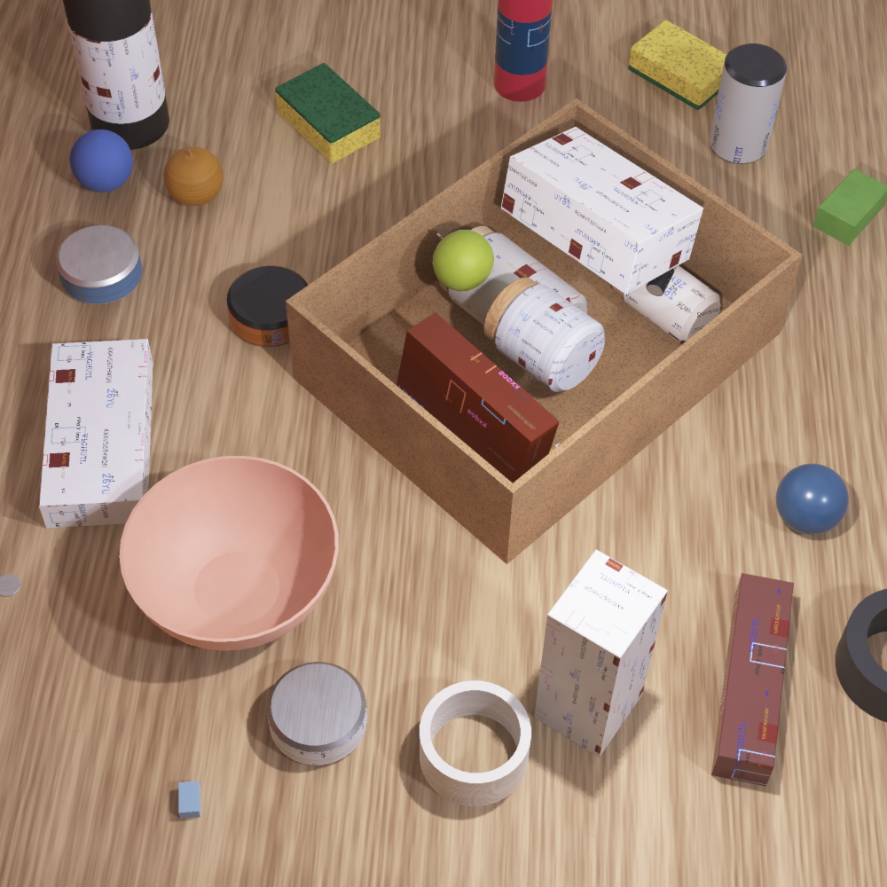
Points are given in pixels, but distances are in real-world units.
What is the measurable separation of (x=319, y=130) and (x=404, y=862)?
0.824 meters

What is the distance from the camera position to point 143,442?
155.7 cm

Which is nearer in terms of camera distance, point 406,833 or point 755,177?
point 406,833

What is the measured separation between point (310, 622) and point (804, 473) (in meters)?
0.472

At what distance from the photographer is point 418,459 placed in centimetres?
154.0

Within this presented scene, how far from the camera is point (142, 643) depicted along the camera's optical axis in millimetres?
1478

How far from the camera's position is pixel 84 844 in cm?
136.9

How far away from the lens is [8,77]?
1.899 meters

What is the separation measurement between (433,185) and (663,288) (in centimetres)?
31.9

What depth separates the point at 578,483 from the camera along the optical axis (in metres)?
1.536

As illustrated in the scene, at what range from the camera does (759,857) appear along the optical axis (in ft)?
4.493

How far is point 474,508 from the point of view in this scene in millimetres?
1511

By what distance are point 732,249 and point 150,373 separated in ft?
1.952

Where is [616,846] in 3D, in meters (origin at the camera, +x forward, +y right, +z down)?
(1.373, 0.144, 0.336)

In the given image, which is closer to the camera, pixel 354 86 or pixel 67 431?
pixel 67 431

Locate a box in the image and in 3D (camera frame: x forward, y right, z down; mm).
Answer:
(753, 680), at (1419, 267, 204)

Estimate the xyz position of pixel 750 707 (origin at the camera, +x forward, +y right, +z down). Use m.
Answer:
(1.405, 0.262, 0.225)

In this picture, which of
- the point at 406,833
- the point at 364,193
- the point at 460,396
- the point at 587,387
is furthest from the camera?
the point at 364,193
